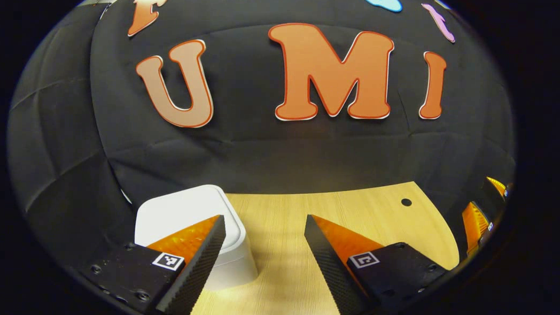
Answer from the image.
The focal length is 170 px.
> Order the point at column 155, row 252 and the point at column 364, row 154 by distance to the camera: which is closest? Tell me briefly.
The point at column 155, row 252 is nearer the lens.
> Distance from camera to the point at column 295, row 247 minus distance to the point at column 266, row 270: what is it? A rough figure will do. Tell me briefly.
My estimate is 9 cm.
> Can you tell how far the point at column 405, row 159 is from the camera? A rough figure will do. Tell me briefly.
61 cm, roughly.
